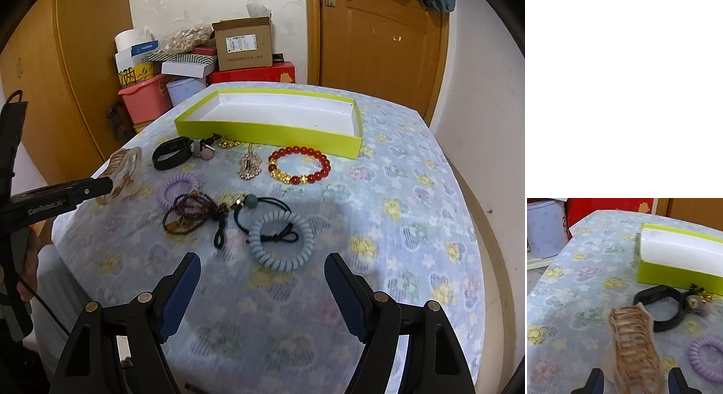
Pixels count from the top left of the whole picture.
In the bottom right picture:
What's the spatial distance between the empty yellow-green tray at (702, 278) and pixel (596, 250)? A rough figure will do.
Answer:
about 7 inches
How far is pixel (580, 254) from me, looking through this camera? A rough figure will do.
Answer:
about 12 inches
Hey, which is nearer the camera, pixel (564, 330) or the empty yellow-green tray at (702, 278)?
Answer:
pixel (564, 330)
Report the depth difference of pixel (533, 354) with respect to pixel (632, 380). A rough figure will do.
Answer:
about 2 inches
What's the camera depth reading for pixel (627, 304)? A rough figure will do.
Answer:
about 9 inches
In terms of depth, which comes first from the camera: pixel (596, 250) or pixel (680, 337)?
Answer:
pixel (680, 337)
